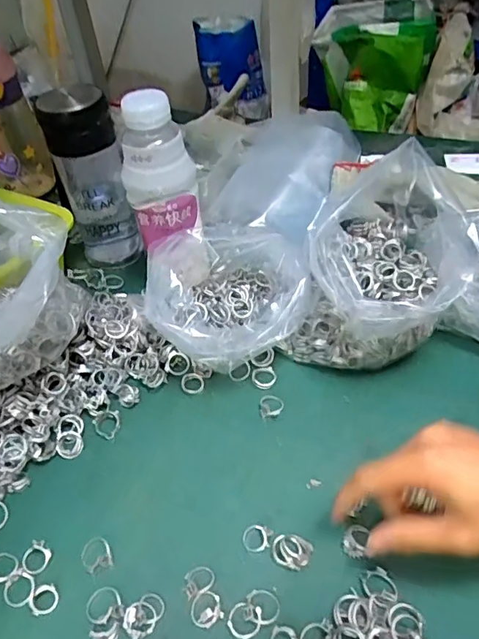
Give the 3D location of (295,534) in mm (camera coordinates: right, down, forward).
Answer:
(40, 151, 360)

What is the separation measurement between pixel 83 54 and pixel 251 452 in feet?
2.19

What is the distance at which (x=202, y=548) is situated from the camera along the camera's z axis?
0.36 m

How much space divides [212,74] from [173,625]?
1985 millimetres

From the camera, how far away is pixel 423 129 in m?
1.53

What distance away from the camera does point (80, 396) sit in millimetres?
444

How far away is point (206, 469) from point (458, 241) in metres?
0.28

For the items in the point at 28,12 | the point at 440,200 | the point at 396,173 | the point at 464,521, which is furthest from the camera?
the point at 28,12

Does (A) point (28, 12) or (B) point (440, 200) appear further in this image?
(A) point (28, 12)

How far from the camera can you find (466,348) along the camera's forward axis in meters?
0.47

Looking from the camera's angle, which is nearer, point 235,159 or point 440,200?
point 440,200

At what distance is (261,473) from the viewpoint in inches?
15.67

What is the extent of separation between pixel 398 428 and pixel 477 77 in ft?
4.87

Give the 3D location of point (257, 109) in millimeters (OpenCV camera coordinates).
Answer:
(72, -862, 2141)

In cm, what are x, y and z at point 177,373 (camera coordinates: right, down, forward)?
(-5.7, 4.9, 46.9)

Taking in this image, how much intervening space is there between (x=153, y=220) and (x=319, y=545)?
31.0cm

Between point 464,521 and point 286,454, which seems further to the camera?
point 286,454

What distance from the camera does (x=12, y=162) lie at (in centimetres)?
66.0

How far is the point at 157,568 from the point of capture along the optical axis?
1.147 ft

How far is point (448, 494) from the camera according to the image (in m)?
0.28

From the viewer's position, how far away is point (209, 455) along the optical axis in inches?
16.30

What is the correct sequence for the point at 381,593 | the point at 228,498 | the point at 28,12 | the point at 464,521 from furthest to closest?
1. the point at 28,12
2. the point at 228,498
3. the point at 381,593
4. the point at 464,521

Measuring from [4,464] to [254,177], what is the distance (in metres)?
0.44
